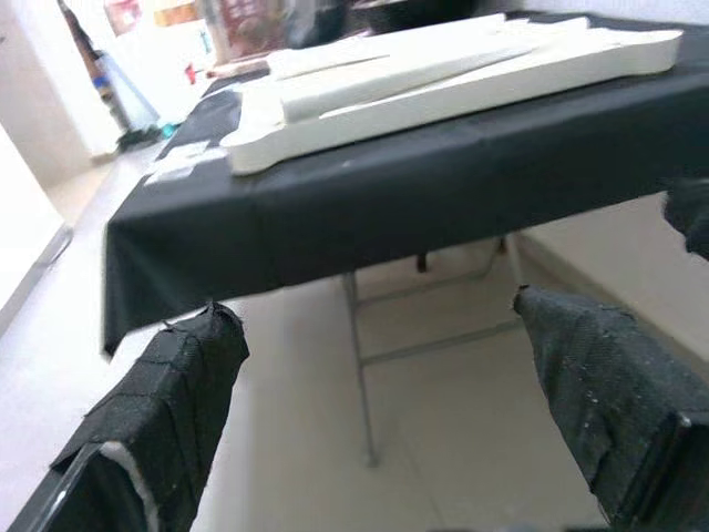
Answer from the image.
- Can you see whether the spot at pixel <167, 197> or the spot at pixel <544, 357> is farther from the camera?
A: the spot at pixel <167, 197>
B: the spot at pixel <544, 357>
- A
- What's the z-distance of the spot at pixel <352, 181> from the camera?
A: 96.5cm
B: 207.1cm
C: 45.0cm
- C
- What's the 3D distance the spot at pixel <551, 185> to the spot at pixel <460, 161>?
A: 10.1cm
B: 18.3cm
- A
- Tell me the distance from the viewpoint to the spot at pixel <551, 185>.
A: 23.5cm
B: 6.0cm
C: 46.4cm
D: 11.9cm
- C
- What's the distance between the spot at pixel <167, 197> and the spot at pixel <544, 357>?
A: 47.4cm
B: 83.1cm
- A
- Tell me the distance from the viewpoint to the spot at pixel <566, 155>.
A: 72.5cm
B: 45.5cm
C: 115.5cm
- B
